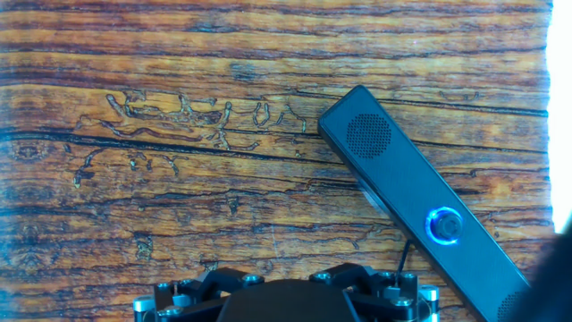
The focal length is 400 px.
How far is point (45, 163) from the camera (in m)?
0.44
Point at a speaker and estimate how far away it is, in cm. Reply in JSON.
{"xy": [407, 190], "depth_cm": 39.0}
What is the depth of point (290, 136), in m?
0.44
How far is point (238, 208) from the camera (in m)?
0.45
